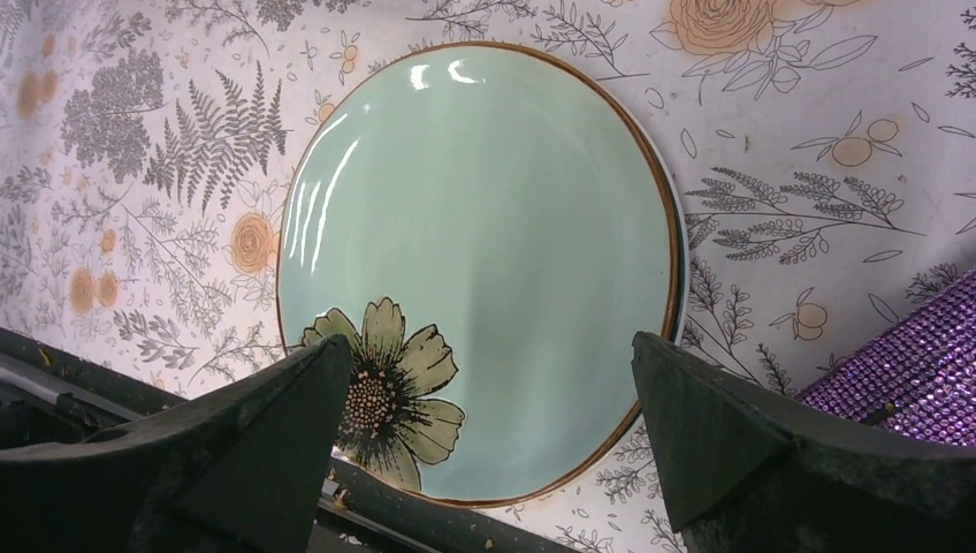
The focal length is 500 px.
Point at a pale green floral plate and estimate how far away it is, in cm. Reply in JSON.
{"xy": [482, 207], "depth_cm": 24.3}
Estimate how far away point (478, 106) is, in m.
0.243
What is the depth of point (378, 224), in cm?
26.7
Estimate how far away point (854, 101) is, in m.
0.176
